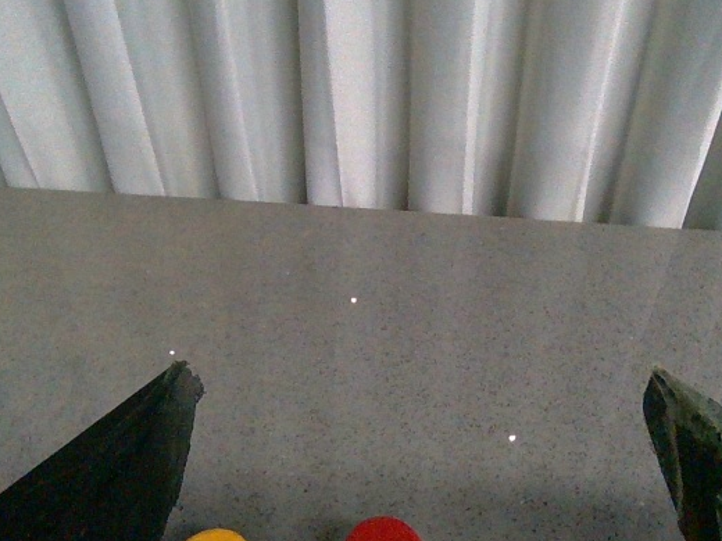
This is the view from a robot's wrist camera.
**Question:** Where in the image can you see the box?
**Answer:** I can't spot any box.

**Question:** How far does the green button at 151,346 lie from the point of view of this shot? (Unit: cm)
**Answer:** I can't answer that: there isn't a green button in the photo.

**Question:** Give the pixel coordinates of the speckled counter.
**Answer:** 365,344

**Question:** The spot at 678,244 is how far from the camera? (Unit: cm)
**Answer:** around 64.5 centimetres

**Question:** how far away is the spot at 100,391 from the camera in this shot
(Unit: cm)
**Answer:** around 43.8 centimetres

